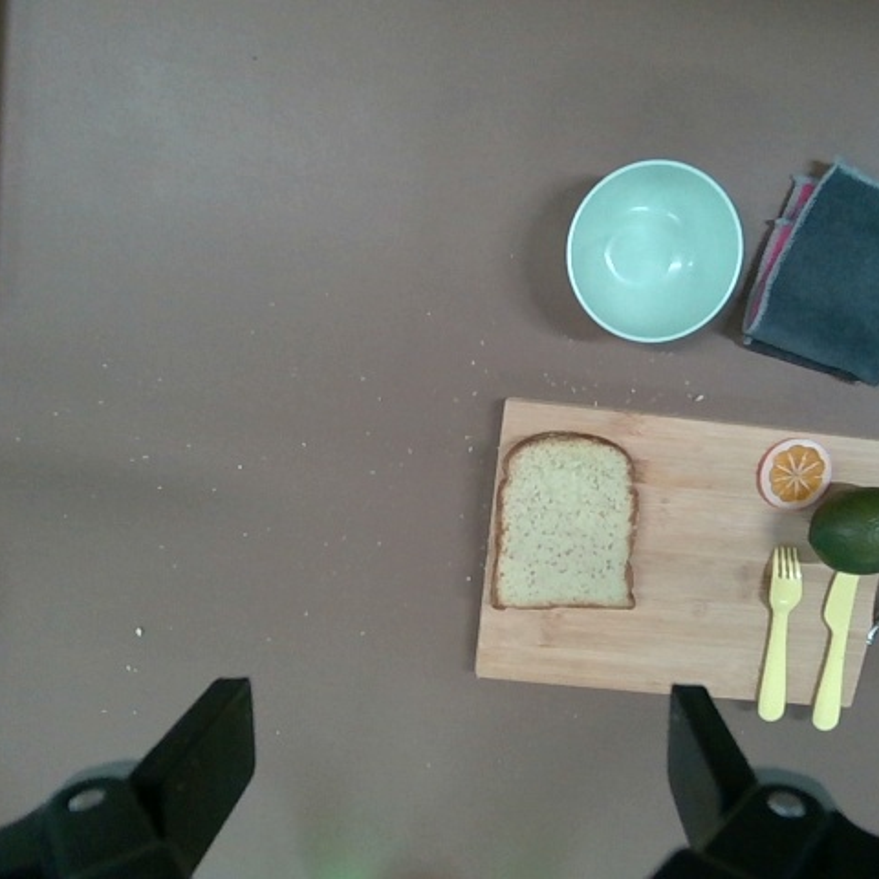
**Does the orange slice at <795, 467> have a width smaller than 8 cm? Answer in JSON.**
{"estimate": true}

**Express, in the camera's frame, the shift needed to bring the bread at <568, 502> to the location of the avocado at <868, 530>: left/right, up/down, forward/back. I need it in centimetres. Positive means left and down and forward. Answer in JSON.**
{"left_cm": -21.5, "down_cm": 1.7, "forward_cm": -3.7}

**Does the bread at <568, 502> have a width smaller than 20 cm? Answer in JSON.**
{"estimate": true}

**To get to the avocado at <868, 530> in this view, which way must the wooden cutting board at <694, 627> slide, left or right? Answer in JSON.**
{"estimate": "right"}

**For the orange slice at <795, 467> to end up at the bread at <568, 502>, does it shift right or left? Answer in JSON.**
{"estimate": "left"}

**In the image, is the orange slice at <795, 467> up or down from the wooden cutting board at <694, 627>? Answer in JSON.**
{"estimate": "up"}

